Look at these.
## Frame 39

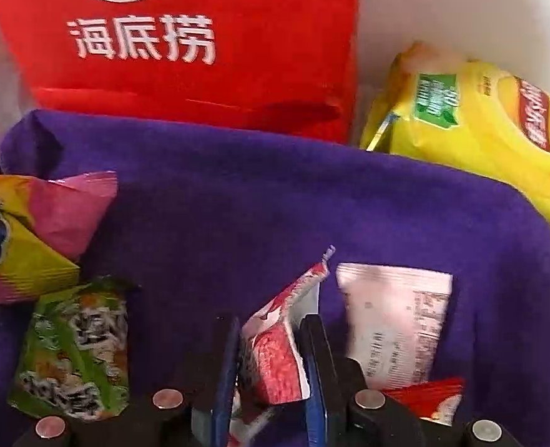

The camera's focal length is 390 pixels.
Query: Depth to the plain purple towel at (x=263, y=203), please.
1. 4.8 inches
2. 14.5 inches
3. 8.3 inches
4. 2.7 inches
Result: 3.
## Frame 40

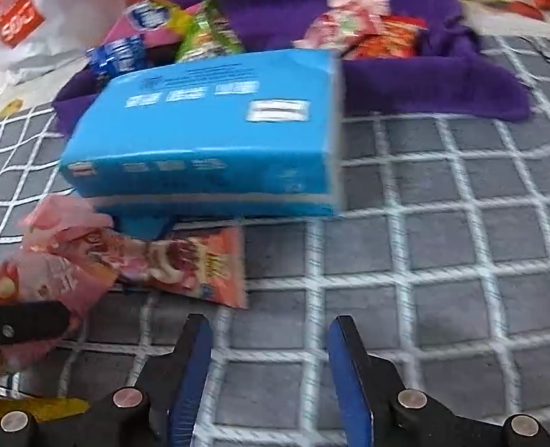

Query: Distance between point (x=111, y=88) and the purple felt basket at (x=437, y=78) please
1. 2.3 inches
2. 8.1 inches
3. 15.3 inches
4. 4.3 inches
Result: 2.
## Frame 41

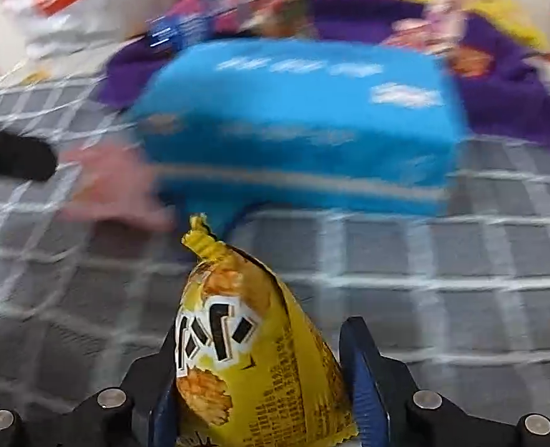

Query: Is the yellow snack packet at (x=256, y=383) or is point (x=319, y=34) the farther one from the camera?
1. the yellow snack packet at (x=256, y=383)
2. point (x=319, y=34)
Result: 2.
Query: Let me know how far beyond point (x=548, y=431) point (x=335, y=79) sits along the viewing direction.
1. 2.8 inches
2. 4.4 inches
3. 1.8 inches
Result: 2.
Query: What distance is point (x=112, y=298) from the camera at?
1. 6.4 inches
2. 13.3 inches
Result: 1.
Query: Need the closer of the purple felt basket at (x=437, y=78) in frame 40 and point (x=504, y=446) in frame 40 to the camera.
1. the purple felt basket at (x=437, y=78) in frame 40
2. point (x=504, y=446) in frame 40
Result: 2.
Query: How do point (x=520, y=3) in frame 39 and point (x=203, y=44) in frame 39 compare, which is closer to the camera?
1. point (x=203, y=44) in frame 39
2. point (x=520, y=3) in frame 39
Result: 1.
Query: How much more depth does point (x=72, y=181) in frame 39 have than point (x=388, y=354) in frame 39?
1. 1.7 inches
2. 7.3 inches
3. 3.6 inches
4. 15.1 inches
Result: 1.
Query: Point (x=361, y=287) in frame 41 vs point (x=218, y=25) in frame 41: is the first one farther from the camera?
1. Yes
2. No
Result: 2.
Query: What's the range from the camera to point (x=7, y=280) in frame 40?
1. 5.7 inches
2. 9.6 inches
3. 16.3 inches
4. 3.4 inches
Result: 1.
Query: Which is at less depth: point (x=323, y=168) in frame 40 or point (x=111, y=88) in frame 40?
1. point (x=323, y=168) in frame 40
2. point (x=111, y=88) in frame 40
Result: 1.
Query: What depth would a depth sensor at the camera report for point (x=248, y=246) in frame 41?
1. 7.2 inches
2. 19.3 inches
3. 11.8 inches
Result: 1.
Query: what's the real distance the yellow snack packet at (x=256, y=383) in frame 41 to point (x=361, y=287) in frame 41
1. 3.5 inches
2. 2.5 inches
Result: 1.
